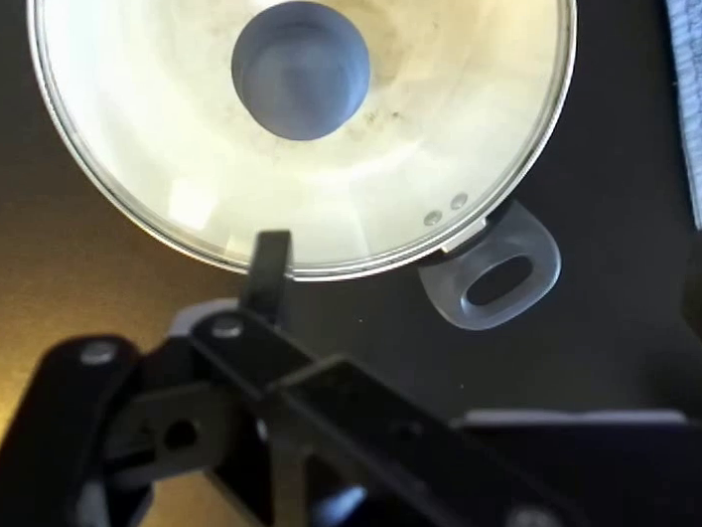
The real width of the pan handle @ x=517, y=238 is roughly 4.9 centimeters.
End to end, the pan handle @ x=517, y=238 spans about 7.7 centimeters.
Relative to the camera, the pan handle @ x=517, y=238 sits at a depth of 41.3 centimeters.
